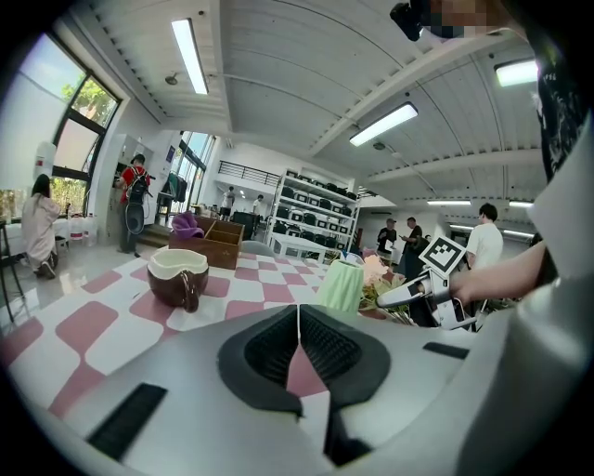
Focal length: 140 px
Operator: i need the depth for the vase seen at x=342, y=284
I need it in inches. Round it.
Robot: 6 in
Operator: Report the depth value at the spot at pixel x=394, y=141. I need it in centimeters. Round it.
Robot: 198 cm
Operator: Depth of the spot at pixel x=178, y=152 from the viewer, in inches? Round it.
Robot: 135 in
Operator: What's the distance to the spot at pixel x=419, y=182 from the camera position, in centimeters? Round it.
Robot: 294 cm
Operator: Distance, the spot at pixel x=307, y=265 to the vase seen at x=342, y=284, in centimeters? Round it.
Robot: 46 cm
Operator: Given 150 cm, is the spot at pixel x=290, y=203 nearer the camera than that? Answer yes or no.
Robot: no
